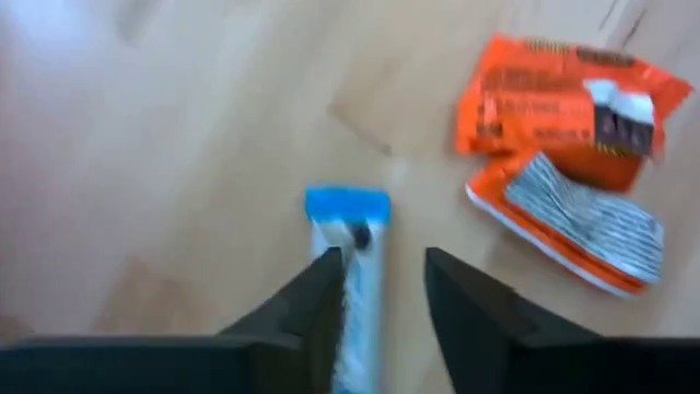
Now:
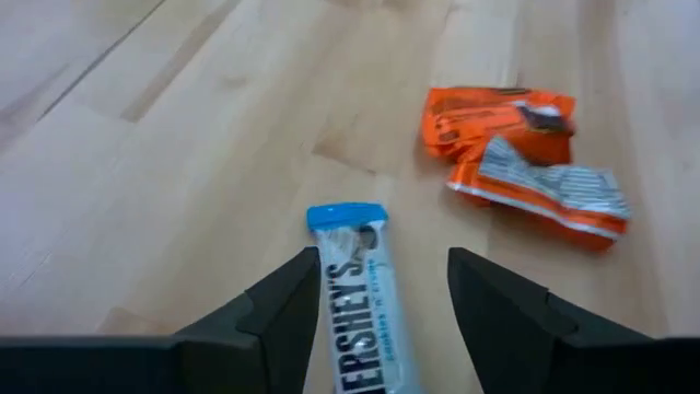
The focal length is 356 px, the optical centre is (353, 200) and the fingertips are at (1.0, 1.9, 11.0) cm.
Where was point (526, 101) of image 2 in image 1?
[619, 82]
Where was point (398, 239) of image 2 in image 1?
[396, 240]
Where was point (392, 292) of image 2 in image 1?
[374, 300]
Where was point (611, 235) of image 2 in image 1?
[623, 295]
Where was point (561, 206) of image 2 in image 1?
[580, 251]
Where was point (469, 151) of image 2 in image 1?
[505, 159]
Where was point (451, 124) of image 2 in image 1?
[497, 112]
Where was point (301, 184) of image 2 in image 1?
[305, 155]
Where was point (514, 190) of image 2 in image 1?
[533, 224]
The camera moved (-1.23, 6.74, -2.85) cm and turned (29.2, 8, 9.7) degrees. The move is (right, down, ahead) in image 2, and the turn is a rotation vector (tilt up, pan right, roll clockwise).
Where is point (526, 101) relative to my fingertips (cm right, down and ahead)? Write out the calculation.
In image 1: (619, 82)
Lens distortion: small
Corrected for the turn = (619, 82) rotated by (-29.2, -8, -9.7) degrees = (531, 236)
Shift in y = 236 - 101 = 135 px
Pixels from centre = 236 - 200 = 36 px
Depth = (focal length · move down - pixels from centre · move ahead) / shift = (356 · 6.74 - 36 · (-2.85)) / 135 = (2399.44 - (-102.6)) / 135 = 2502.04 / 135 = 18.5 cm
Right of the camera = (x - centre x) · depth / focal length = (526 - 353) · 18.5 / 356 = 9.0 cm
Down from the camera = (y - centre y) · depth / focal length = (101 - 200) · 18.5 / 356 = -5.1 cm
From the fingertips = (right, down, depth) - fingertips = (9.0, -5.1, 18.5) - (1.0, 1.9, 11.0) = (8.0, -7.0, 7.5) cm
Between the fingers? no
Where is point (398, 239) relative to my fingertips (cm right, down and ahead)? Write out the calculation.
In image 1: (396, 240)
Lens distortion: small
Corrected for the turn = (396, 240) rotated by (-29.2, -8, -9.7) degrees = (374, 447)
Shift in y = 447 - 239 = 208 px
Pixels from centre = 447 - 200 = 247 px
Depth = (focal length · move down - pixels from centre · move ahead) / shift = (356 · 6.74 - 247 · (-2.85)) / 208 = (2399.44 - (-703.95)) / 208 = 3103.39 / 208 = 14.9 cm
Right of the camera = (x - centre x) · depth / focal length = (398 - 353) · 14.9 / 356 = 1.9 cm
Down from the camera = (y - centre y) · depth / focal length = (239 - 200) · 14.9 / 356 = 1.6 cm
From the fingertips = (right, down, depth) - fingertips = (1.9, 1.6, 14.9) - (1.0, 1.9, 11.0) = (0.9, -0.3, 3.9) cm
Between the fingers? no
